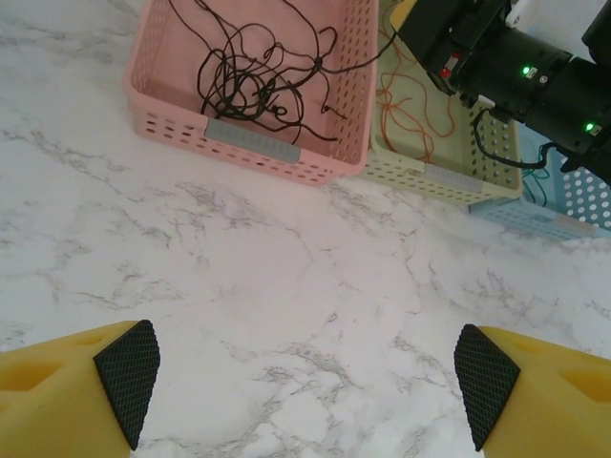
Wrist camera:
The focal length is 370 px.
1. depth from camera for the point at x=73, y=197
Use a full sentence.
Along the camera's viewing axis, the point at x=73, y=197 is 31 cm out.
2. Estimate the distance from the camera to the point at x=379, y=209. Use a full sentence.
The estimated depth of the point at x=379, y=209 from the camera is 44 cm.
3. What's the camera depth reading for the point at x=569, y=188? Use a full sentence.
From the viewpoint of this photo, the point at x=569, y=188 is 58 cm away.
4. Could you estimate how far the point at x=134, y=279 is from the camera? Use a full sentence.
The picture puts the point at x=134, y=279 at a depth of 32 cm.
5. What distance separates the point at x=257, y=248 from the camera? Use a full sentence.
The range from the camera to the point at x=257, y=248 is 37 cm.
